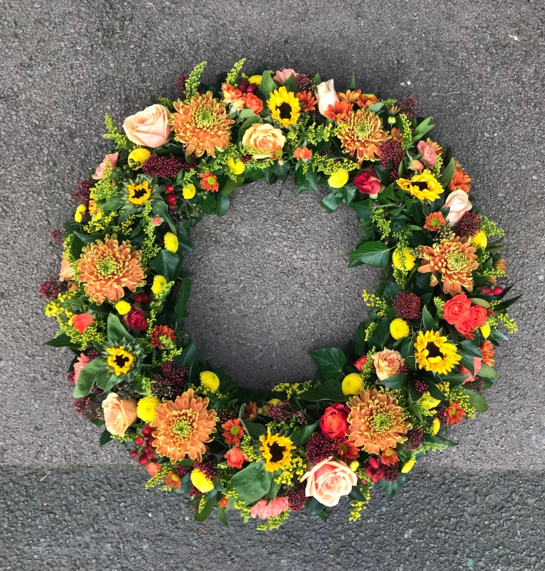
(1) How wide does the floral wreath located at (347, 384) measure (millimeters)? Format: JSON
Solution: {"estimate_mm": 569}
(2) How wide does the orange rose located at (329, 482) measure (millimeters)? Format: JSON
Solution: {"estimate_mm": 61}
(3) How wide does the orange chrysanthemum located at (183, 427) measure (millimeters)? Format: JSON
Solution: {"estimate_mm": 81}
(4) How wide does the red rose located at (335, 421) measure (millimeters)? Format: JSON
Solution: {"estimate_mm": 44}
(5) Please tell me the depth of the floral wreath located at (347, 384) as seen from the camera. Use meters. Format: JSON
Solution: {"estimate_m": 0.746}
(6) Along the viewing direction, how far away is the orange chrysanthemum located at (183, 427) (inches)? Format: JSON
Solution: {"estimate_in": 26.4}
